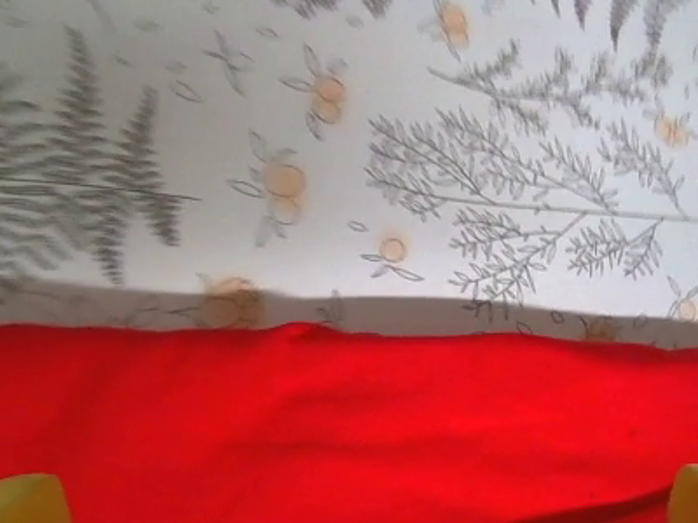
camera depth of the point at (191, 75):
21 cm
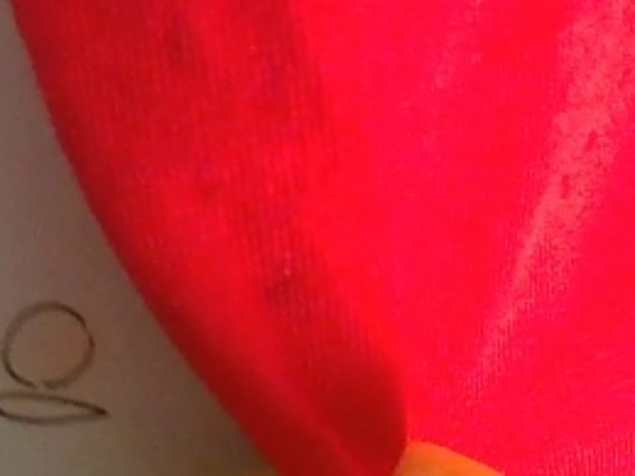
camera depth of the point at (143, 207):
8 cm
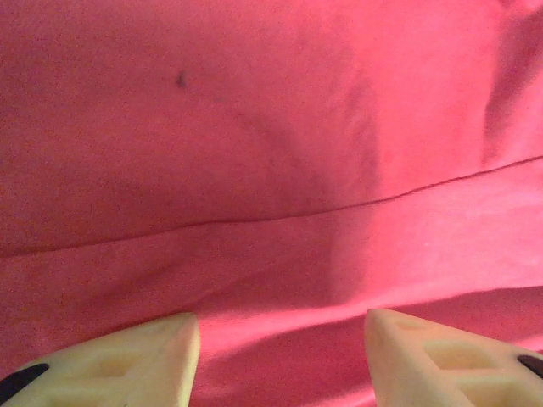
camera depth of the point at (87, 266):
8 cm
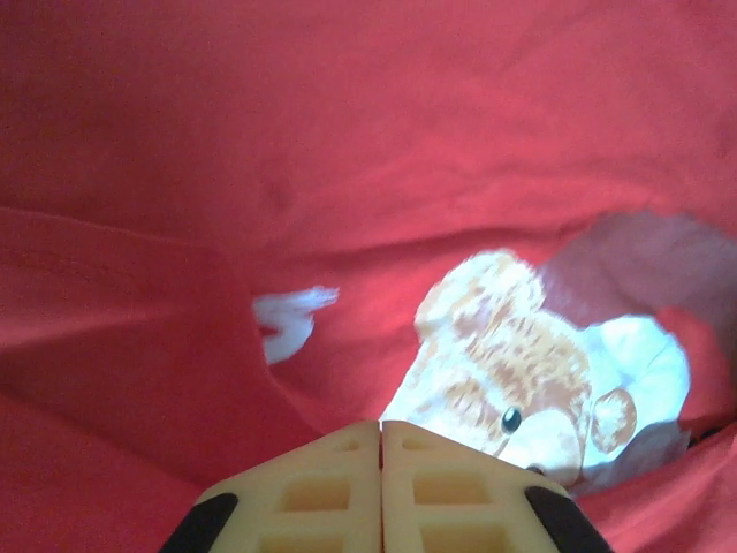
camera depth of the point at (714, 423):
21 cm
